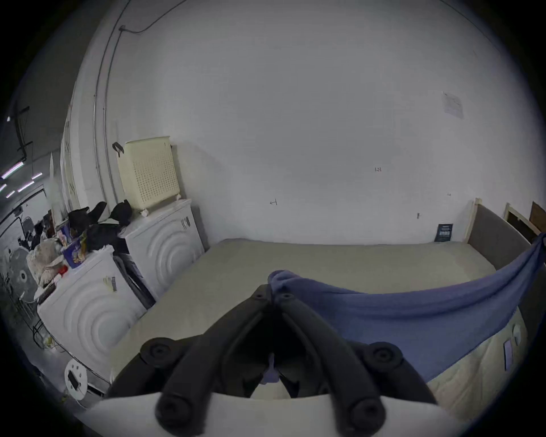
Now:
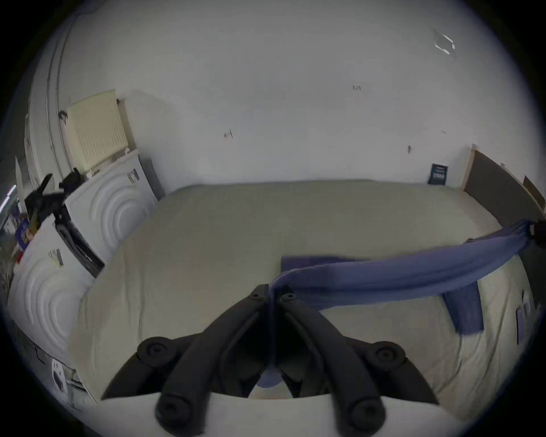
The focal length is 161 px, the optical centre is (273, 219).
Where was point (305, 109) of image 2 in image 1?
[339, 188]
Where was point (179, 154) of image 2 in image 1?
[228, 211]
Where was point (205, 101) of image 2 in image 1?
[256, 172]
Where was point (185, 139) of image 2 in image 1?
[235, 200]
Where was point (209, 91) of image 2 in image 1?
[260, 163]
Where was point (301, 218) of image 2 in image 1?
[333, 284]
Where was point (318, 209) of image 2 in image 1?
[346, 276]
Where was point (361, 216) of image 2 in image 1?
[377, 282]
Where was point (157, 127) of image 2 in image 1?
[209, 183]
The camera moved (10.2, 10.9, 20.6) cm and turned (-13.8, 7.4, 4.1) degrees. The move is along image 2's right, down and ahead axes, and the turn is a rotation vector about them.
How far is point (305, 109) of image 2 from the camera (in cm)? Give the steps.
Same point in image 1: (339, 188)
Lens distortion: too large to triangulate
Depth ≈ 64.0 cm
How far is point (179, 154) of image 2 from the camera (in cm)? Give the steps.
Same point in image 1: (228, 211)
Lens distortion: too large to triangulate
Depth ≈ 85.1 cm
